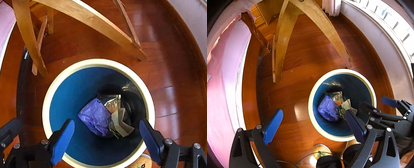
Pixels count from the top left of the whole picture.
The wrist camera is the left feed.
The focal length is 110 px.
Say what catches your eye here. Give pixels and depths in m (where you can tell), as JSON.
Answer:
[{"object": "purple plastic wrapper", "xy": [94, 118], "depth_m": 0.374}, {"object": "skirting board", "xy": [206, 74]}, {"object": "silver foil packet", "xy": [112, 102]}, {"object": "round bin", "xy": [48, 113], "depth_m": 0.230}]

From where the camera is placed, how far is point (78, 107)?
14.78 inches

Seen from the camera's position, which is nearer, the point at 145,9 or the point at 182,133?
the point at 182,133

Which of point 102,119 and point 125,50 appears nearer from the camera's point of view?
point 102,119

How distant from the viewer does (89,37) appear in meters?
0.580

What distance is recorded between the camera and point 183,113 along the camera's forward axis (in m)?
0.397

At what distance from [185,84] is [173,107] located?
0.459ft

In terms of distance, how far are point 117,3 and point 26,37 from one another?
0.438 meters

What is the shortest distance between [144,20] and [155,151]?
697mm

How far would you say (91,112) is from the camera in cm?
37.7

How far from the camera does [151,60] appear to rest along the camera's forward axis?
48.7 cm

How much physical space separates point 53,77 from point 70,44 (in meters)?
0.220

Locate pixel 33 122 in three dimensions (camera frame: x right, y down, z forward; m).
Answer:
(-0.428, 0.224, 0.523)

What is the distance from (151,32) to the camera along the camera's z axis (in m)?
0.523

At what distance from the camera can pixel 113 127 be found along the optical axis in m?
0.339

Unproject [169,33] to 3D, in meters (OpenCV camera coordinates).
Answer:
(0.390, -0.313, 0.500)

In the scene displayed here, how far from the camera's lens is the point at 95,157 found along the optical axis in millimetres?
229

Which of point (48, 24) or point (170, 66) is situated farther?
point (48, 24)
